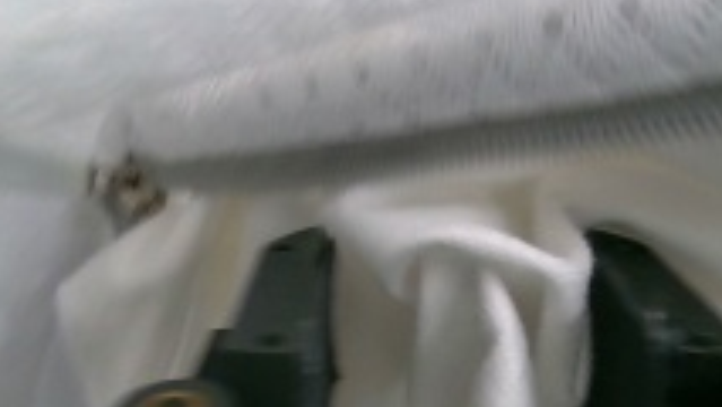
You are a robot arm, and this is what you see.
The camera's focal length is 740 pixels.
Depth estimate for the point at column 503, row 66, please. In centimetres, please. No need to be exact.

About 9 cm from the camera.

the camera and the point at column 720, row 100 less than 10 cm apart?

Yes.

How far into the scene is the point at column 415, row 262, counting from the camera in centimetres? No need to be exact.

Depth: 10 cm.

Compute the depth of the point at column 632, row 303 in camera coordinates. In centimetres, please. No need to be exact.

8 cm.

How far are the point at column 415, row 262 and the point at column 632, row 303 from each other in centimetres? No need to be exact.

Roughly 3 cm in a straight line.

Camera distance of the point at column 520, row 300 in centimetres? No need to be exact.

It's 9 cm away.

What's the distance to the point at column 547, row 69 from the camera position in centimetres? No need to be exact.

About 8 cm from the camera.

